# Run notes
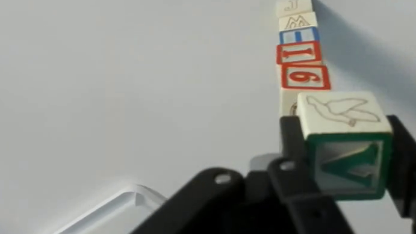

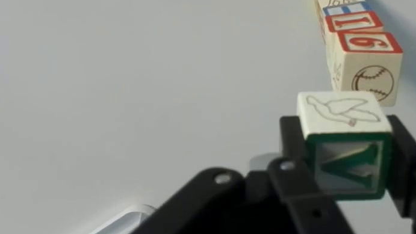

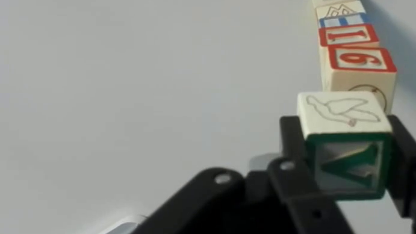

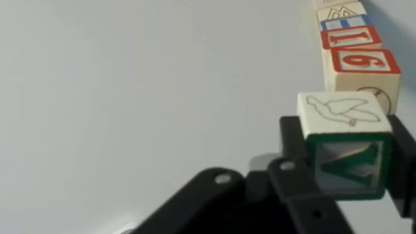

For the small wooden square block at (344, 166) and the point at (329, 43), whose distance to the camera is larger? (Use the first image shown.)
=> It's the point at (329, 43).
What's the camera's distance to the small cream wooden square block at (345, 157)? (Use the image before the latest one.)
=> The small cream wooden square block at (345, 157) sits about 150 millimetres away.
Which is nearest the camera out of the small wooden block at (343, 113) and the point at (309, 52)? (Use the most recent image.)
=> Closer: the small wooden block at (343, 113)
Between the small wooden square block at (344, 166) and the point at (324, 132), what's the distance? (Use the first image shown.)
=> I get 16 millimetres.
